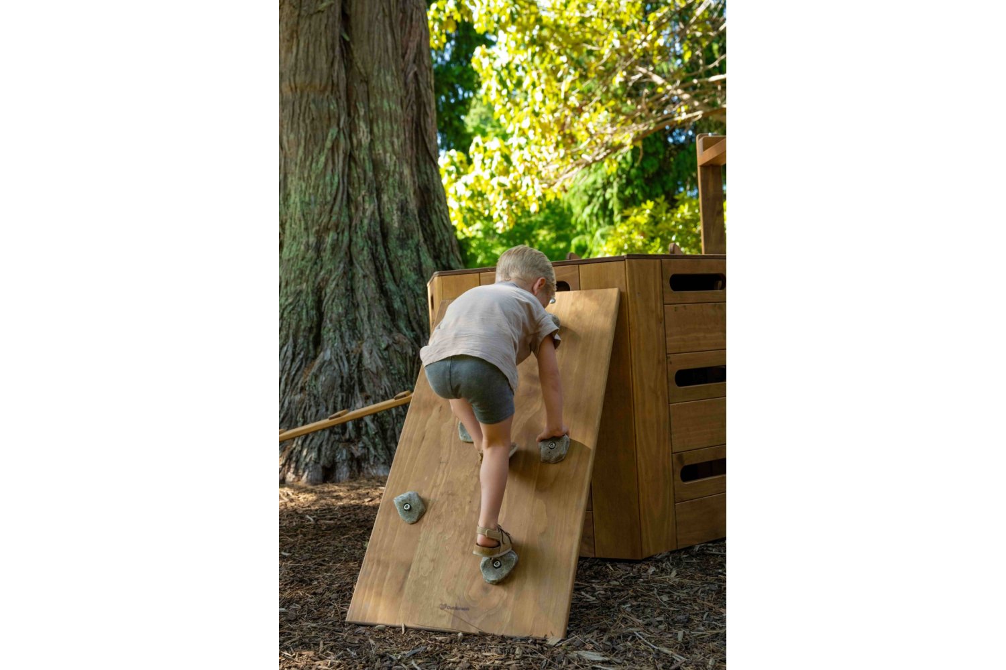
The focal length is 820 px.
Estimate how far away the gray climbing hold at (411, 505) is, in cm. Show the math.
Edges: (404, 492), (417, 521)
Actual span ≈ 13.1 cm
Apparent span = √((417 − 404)² + (521 − 492)²) = 32 px
Distance from the camera = focal length × actual span ÷ apparent span = 820 × 13.1 ÷ 32 = 335.7 cm
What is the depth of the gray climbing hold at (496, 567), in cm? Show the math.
Edges: (480, 569), (518, 559)
Actual span ≈ 14.9 cm
Apparent span = √((518 − 480)² + (569 − 559)²) = 39 px
Distance from the camera = focal length × actual span ÷ apparent span = 820 × 14.9 ÷ 39 = 313.3 cm
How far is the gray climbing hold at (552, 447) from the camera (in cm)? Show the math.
Edges: (538, 446), (569, 446)
Actual span ≈ 12.7 cm
Apparent span = 569 − 538 = 31 px
Distance from the camera = focal length × actual span ÷ apparent span = 820 × 12.7 ÷ 31 = 335.9 cm
